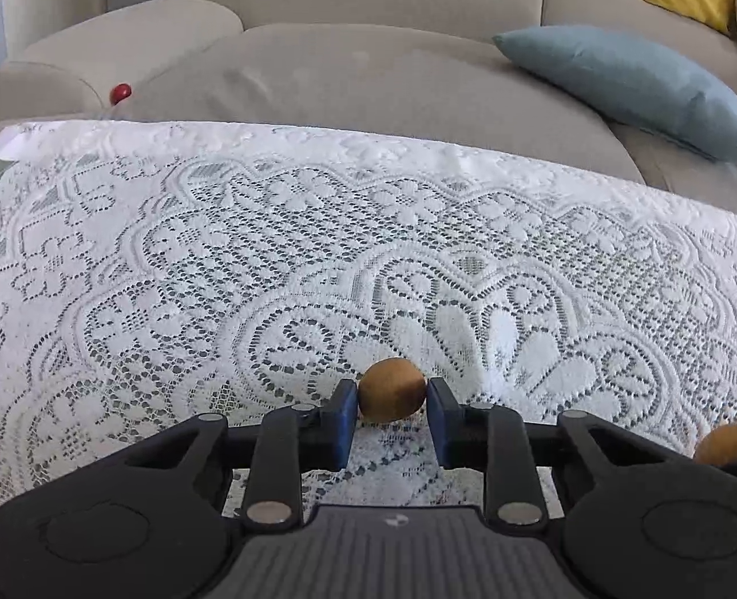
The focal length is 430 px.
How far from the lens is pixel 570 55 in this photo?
50.4cm

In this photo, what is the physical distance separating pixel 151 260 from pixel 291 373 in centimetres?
11.8

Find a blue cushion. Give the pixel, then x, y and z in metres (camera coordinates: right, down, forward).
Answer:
(634, 83), at (0.381, -0.312, 0.470)

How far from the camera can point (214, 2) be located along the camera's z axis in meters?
0.854

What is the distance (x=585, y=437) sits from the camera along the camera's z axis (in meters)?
0.080

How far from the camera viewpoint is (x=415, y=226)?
273 millimetres

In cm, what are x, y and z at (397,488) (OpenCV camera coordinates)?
(1.0, 7.2, 15.2)

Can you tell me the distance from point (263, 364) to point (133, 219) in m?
0.159

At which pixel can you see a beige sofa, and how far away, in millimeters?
(365, 77), 486 millimeters

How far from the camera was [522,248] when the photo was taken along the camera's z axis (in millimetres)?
265

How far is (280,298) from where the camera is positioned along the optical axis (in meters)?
0.218

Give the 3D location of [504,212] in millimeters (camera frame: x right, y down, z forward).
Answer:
(99, -63, 296)

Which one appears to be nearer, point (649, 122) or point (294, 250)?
point (294, 250)

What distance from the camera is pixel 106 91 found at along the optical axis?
48.4 cm

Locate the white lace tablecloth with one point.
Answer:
(165, 277)

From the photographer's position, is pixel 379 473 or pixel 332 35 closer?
pixel 379 473

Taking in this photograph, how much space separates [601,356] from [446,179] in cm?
18.3

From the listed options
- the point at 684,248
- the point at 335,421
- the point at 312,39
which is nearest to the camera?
the point at 335,421

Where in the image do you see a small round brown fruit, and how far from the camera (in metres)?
[392,390], 0.153 metres

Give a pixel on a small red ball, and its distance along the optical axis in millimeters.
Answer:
[121,91], 492 millimeters

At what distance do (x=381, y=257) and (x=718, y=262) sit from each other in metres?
0.305

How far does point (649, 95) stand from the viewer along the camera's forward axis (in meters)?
0.465
